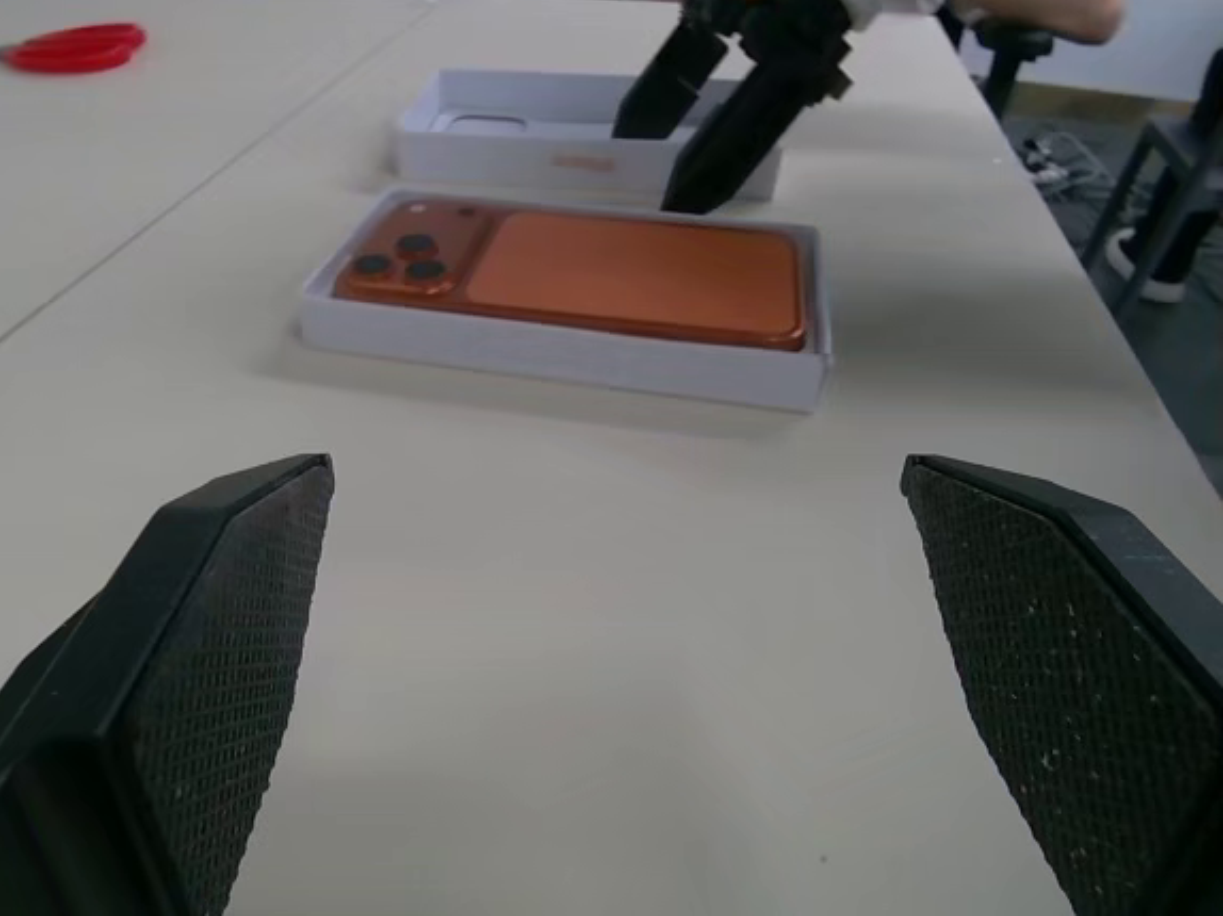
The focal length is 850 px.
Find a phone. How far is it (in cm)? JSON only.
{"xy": [435, 246], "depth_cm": 29.7}
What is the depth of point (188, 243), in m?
0.34
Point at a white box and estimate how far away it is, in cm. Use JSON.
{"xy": [761, 378], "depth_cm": 25.3}
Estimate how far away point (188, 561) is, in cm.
6.8
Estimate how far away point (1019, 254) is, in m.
0.34
